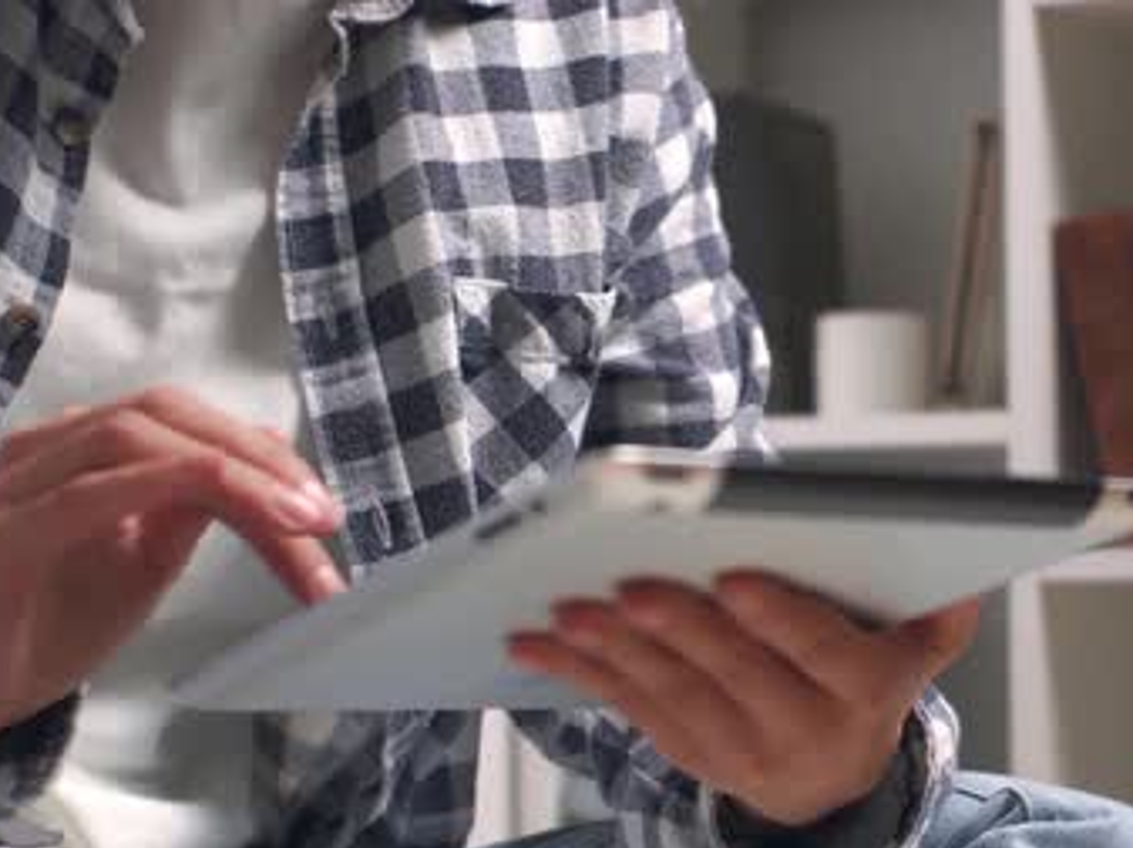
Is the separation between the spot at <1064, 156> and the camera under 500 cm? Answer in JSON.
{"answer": true}
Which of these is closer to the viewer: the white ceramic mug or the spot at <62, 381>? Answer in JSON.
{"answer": "spot at <62, 381>"}
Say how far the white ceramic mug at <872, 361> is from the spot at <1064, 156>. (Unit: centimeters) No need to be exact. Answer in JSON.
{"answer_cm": 16}
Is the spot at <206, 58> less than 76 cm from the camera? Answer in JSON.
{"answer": false}
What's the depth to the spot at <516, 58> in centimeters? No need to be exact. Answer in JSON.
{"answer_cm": 153}
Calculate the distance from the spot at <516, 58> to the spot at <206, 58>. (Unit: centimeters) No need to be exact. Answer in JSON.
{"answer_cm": 12}
